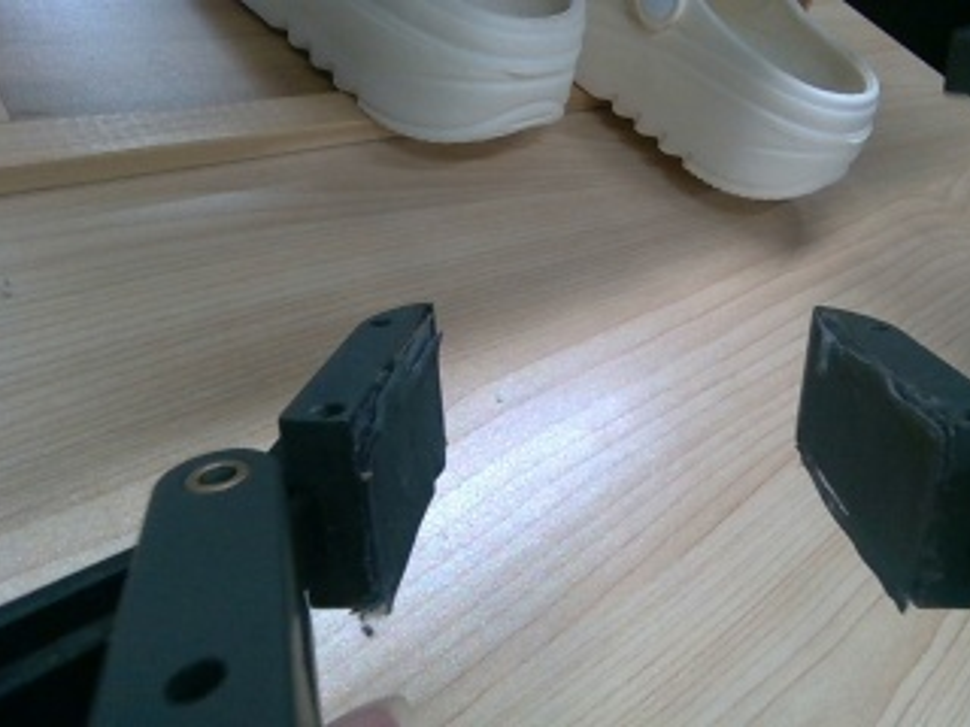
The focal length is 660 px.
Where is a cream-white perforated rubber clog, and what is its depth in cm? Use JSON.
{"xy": [735, 83], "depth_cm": 26.3}
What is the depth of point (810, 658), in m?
0.18
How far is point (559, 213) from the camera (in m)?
0.27
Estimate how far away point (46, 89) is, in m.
0.21
